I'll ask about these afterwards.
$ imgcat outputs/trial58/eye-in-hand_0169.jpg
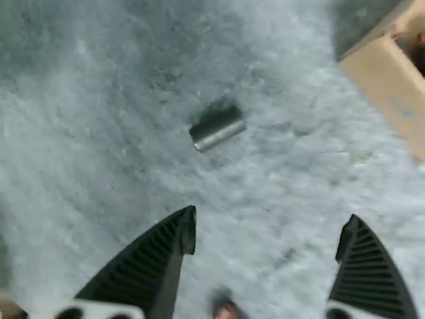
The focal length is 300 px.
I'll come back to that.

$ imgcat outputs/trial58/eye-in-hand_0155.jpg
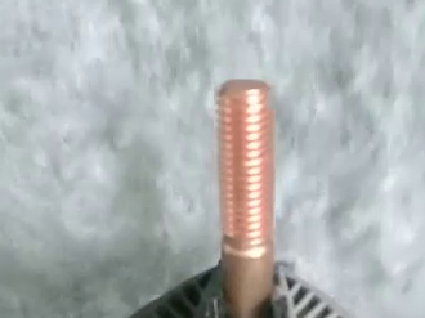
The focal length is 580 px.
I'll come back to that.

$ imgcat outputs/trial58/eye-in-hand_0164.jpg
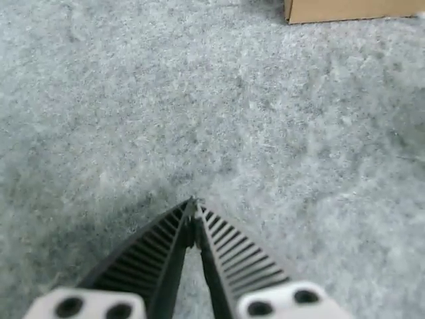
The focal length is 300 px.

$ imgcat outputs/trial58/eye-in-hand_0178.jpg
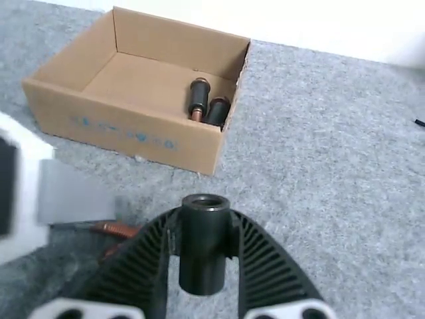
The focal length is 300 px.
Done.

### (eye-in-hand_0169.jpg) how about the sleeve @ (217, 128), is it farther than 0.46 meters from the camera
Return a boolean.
false

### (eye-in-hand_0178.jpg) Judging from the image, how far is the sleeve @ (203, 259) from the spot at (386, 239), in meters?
0.182 meters

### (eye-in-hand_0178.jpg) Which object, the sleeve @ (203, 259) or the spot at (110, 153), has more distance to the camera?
It would be the spot at (110, 153).

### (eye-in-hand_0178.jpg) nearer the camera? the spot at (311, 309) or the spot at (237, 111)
That would be the spot at (311, 309).

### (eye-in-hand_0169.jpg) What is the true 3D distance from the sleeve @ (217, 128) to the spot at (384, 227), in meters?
It comes to 0.133 meters.

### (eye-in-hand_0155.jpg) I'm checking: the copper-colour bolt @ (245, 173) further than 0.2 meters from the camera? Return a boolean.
false

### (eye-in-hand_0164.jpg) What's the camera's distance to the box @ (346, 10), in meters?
0.203 meters, roughly.

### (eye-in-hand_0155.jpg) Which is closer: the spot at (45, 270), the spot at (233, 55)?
I'd say the spot at (233, 55).

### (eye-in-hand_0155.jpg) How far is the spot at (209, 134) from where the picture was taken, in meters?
Around 0.164 meters.

